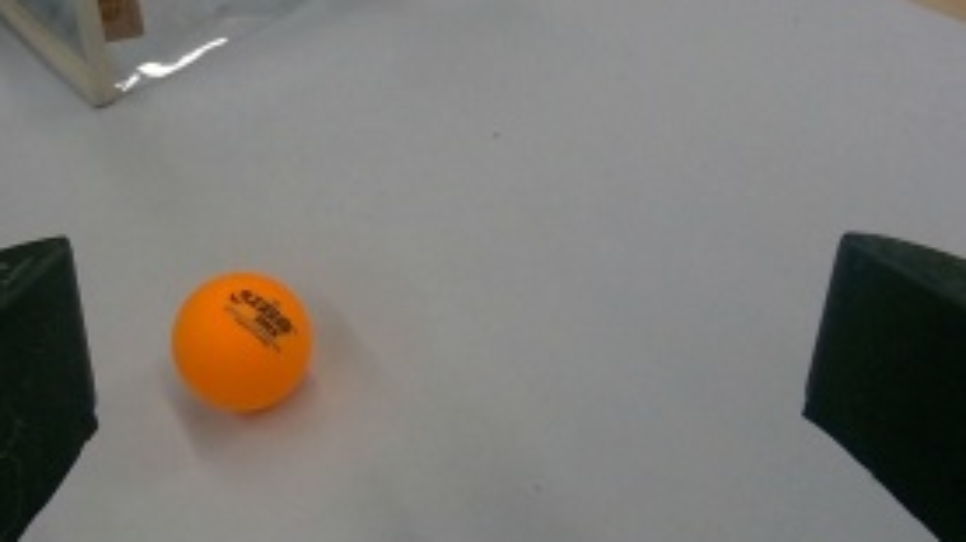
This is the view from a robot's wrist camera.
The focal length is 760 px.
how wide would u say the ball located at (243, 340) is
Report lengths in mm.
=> 38 mm.
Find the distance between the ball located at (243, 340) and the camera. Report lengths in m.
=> 0.204 m.
